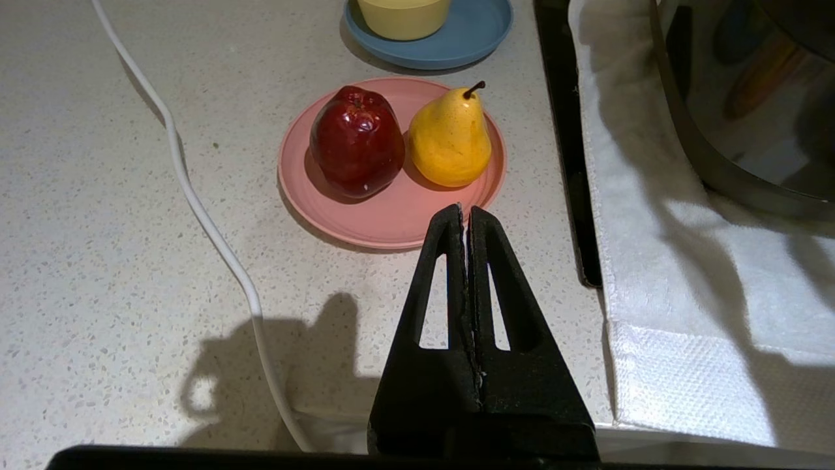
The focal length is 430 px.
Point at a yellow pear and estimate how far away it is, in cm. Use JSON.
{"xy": [451, 149], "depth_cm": 34.0}
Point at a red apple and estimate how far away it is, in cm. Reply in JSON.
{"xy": [357, 147], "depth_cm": 31.8}
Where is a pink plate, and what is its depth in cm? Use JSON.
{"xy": [381, 222], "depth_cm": 35.9}
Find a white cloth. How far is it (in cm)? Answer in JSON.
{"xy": [720, 271], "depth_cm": 33.3}
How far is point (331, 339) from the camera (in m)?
0.31
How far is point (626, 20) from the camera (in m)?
0.49
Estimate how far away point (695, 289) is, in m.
0.33
